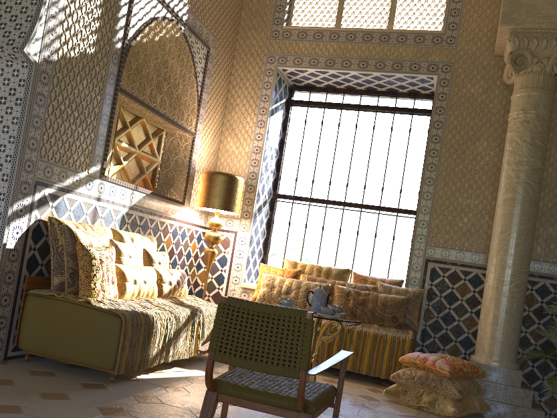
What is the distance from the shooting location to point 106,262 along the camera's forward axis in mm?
6494

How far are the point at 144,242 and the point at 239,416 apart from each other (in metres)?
3.45

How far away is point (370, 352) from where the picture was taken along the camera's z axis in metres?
8.37

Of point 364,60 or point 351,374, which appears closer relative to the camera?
point 351,374

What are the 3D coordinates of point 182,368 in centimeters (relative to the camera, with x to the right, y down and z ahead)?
(-118, 198, 721)

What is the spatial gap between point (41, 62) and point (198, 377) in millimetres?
3884

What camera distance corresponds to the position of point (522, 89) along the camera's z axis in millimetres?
8751

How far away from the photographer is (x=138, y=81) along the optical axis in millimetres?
8035

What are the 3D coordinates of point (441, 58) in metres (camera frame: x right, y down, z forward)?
(2.70, -2.48, 10.01)

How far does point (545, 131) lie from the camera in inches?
340

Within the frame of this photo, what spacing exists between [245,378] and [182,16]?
6552 mm

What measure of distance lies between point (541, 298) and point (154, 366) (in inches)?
233

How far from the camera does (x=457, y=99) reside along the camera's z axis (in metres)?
9.85

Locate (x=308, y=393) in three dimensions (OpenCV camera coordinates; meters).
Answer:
(0.20, 1.21, 3.82)

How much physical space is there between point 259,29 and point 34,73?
569 cm

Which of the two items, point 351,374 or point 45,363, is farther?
point 351,374

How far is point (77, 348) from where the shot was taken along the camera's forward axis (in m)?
5.95

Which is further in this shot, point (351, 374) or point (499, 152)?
point (499, 152)

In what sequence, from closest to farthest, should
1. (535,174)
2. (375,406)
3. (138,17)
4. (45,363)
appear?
1. (45,363)
2. (375,406)
3. (138,17)
4. (535,174)

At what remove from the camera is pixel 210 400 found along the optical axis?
149 inches

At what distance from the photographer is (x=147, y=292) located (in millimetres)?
7306

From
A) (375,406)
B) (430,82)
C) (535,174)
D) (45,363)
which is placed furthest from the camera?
(430,82)

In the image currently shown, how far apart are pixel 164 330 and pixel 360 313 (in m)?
3.49
